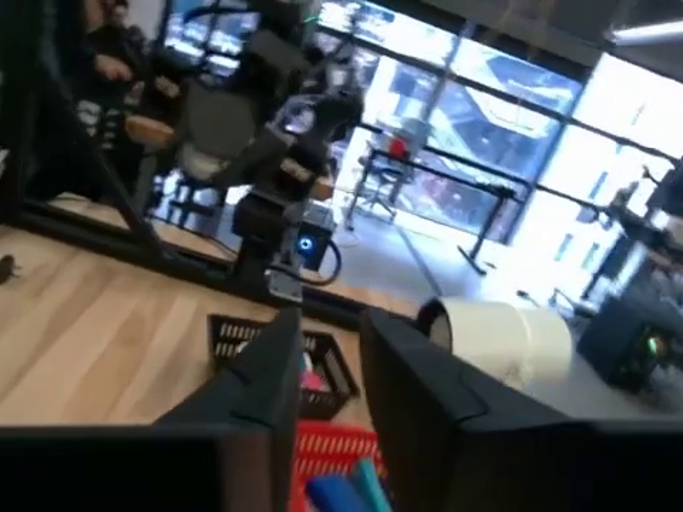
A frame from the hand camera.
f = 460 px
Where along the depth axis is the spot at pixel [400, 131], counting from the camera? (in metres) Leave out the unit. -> 4.005
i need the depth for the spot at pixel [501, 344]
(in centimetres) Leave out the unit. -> 53.1
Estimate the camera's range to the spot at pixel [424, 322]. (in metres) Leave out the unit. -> 0.597
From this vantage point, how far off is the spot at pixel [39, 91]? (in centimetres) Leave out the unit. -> 55.9
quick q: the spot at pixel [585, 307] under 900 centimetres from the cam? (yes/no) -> yes
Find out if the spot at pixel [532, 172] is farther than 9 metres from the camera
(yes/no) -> no
